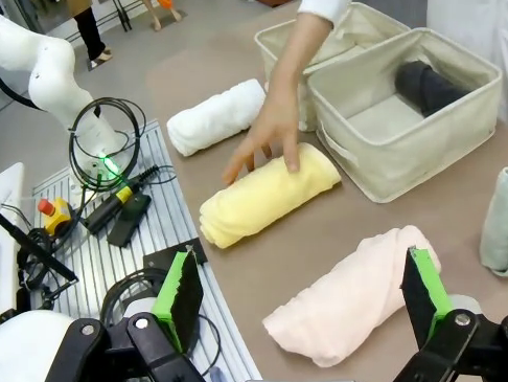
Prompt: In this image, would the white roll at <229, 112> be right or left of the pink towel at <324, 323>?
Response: left

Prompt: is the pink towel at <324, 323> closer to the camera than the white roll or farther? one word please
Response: closer

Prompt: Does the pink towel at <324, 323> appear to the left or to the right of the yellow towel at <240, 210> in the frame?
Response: right

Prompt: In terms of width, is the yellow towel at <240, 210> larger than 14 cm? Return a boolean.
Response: false

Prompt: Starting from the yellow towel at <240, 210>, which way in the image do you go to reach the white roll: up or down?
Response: up

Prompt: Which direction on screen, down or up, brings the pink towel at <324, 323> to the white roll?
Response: up

